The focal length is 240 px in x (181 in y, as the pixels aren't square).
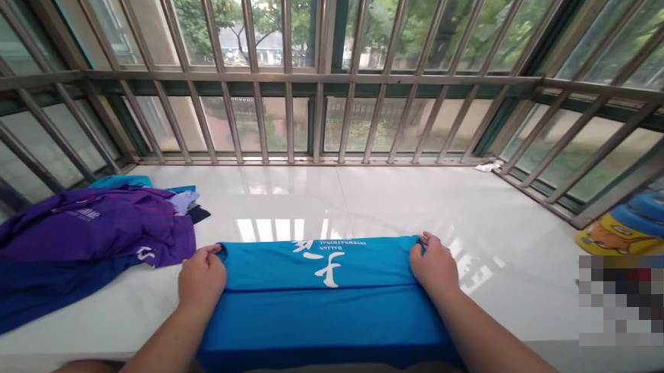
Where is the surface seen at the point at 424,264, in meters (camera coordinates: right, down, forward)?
(0.184, 0.204, 0.534)

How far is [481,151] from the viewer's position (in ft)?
3.456

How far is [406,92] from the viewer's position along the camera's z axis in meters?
0.743

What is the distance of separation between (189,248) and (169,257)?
4.5cm

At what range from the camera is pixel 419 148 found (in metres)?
0.959

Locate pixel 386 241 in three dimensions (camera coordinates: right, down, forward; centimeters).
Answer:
(13.1, 17.3, 62.8)

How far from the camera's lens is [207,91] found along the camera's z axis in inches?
27.96

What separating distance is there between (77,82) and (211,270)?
2.655ft

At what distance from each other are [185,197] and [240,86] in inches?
19.80

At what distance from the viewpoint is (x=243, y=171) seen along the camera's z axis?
946 millimetres

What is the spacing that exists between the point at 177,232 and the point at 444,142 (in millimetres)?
986

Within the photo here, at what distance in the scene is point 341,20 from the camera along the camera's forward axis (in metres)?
0.587

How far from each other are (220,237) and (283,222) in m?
0.384

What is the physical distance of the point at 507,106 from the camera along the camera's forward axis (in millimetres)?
893

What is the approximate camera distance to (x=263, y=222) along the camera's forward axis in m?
1.265

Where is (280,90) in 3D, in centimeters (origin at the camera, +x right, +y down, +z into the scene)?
(-17.4, -43.0, 73.7)

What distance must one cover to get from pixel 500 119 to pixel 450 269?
81.3cm

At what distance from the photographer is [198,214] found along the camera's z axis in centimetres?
66.1
